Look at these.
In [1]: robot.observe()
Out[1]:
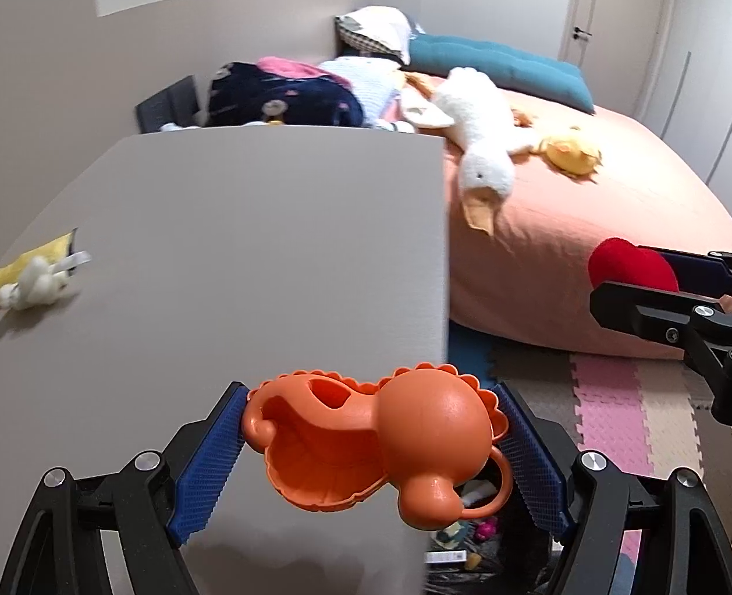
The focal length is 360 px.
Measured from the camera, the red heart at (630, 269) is eleven centimetres away.
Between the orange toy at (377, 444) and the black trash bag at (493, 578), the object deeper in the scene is the black trash bag.
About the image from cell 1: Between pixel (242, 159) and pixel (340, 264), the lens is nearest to pixel (340, 264).
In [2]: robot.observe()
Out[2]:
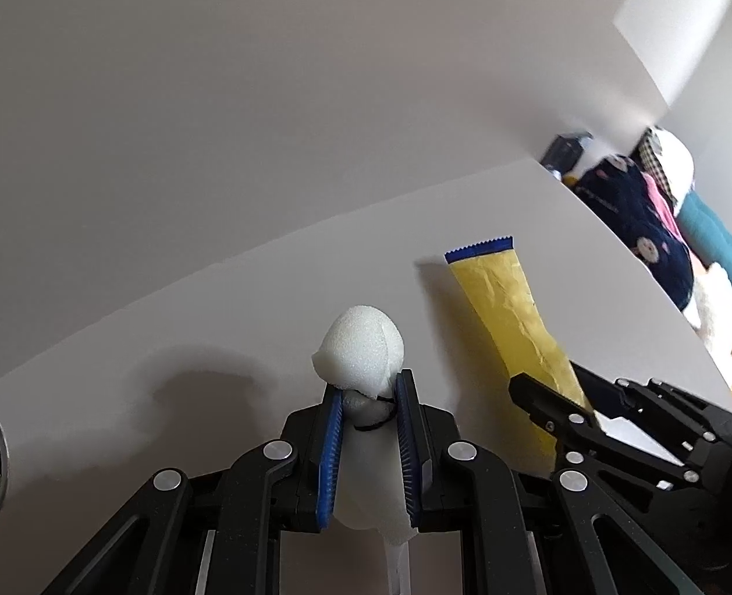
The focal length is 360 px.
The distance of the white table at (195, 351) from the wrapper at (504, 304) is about seventeen centimetres.
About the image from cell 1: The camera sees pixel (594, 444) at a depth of eighty-five centimetres.
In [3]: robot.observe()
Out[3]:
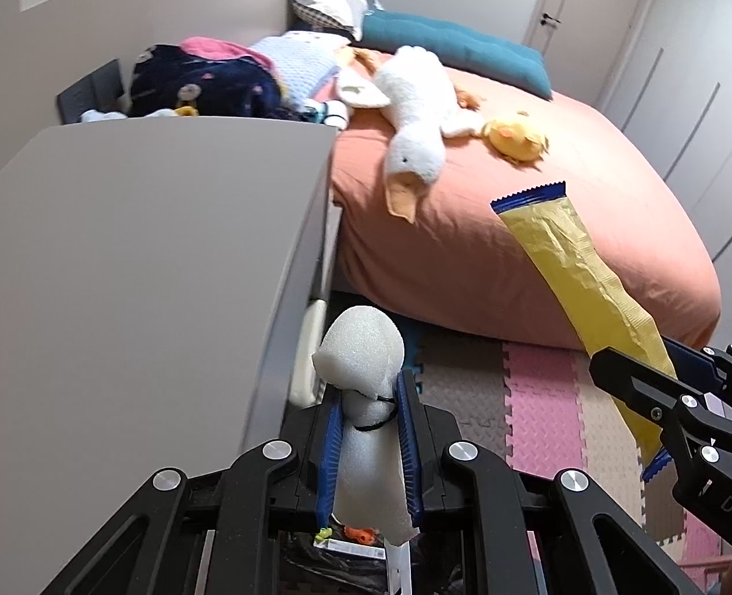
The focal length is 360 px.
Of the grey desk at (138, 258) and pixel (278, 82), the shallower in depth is the grey desk at (138, 258).
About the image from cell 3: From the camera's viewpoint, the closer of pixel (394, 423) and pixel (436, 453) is pixel (436, 453).
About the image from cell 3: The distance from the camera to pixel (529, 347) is one hundred thirteen centimetres.
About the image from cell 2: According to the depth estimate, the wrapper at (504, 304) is nineteen centimetres from the camera.
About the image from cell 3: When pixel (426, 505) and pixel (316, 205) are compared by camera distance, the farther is pixel (316, 205).
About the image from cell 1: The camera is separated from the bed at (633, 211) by eighty-six centimetres.
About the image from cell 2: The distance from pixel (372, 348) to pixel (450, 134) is twenty-one centimetres.
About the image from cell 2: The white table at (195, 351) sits sixteen centimetres from the camera.
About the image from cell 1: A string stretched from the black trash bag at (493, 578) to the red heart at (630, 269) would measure eighty-one centimetres.
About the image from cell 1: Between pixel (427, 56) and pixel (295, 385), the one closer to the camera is pixel (295, 385).
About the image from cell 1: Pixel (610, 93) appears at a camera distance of two hundred twenty-three centimetres.
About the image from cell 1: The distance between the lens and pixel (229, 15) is sixty centimetres.
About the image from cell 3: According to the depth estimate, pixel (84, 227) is twenty-four centimetres from the camera.
